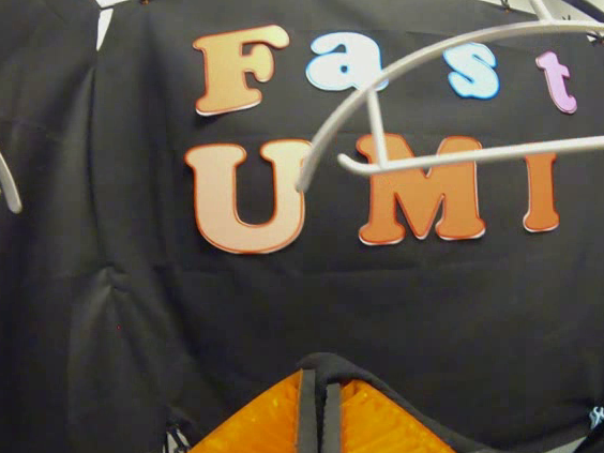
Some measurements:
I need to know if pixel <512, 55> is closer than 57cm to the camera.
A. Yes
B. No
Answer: B.
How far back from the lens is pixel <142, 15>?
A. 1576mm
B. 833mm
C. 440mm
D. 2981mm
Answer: B.
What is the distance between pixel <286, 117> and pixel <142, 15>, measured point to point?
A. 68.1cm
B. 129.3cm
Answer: A.
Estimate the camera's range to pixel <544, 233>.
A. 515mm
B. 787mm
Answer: B.
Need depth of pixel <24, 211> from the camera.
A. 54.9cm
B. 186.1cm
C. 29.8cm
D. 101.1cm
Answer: A.
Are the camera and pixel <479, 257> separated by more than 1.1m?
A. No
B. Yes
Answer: A.
